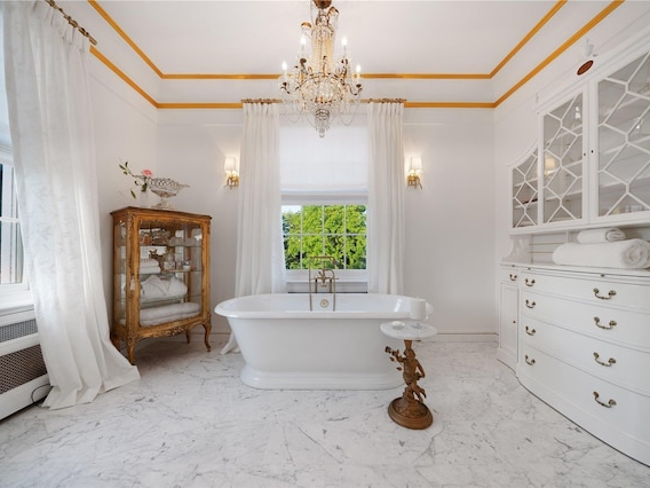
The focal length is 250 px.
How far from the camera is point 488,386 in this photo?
6.13ft

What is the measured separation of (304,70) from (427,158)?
68.5 inches

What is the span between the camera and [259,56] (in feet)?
7.91

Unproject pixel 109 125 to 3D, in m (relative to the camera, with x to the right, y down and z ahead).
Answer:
(-1.87, -1.03, 2.18)

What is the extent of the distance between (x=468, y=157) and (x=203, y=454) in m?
3.33

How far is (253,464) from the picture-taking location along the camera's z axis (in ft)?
3.95

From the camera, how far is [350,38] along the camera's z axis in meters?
2.18

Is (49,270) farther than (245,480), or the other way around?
(49,270)

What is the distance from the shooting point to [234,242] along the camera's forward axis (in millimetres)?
2791

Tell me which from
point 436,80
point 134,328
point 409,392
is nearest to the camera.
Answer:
point 409,392

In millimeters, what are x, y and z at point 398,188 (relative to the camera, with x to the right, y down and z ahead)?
(763, -574, 2602)

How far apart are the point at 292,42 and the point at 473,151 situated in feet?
7.03

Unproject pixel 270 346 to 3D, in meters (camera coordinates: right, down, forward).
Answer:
(-0.40, 0.75, 1.84)

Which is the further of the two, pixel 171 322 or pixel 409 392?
pixel 171 322

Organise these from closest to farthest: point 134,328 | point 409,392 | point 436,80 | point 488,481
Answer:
1. point 488,481
2. point 409,392
3. point 134,328
4. point 436,80

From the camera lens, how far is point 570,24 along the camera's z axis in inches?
74.7

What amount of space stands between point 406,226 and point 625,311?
67.6 inches

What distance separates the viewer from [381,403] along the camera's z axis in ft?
5.46

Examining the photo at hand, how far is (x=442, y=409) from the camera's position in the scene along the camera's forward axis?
1601mm

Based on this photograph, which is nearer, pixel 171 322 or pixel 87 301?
pixel 87 301

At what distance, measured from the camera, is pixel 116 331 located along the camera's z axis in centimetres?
212

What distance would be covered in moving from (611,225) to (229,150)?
125 inches

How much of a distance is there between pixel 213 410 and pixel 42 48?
8.15 ft
